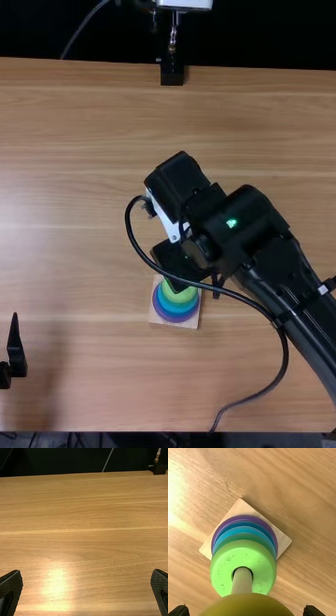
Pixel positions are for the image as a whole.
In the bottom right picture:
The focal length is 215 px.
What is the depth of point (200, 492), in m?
0.269
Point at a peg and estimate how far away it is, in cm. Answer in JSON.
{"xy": [242, 580], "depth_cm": 14.7}
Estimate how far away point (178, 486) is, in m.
0.267
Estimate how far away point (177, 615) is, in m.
0.082
